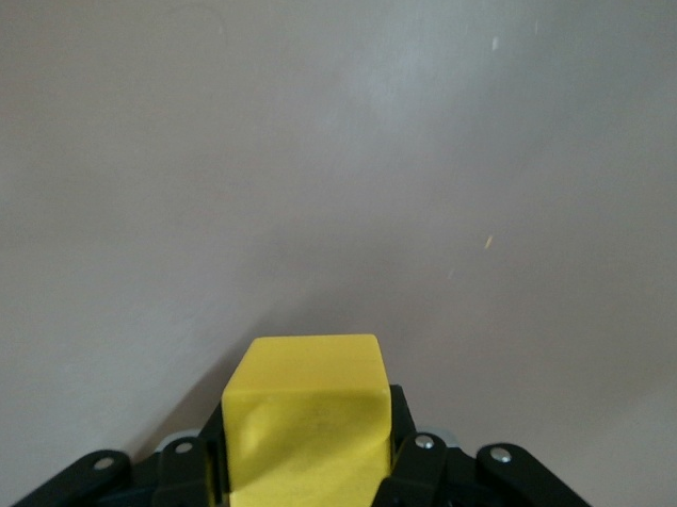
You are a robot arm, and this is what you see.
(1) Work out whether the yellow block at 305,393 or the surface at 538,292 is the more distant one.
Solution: the surface at 538,292
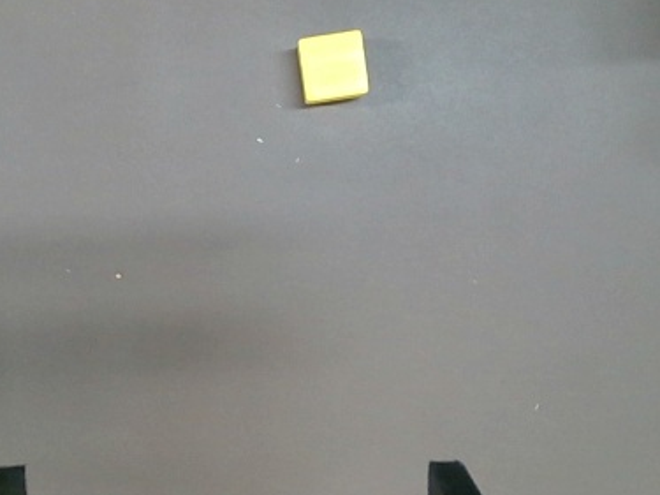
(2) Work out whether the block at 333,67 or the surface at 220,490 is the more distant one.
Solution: the surface at 220,490
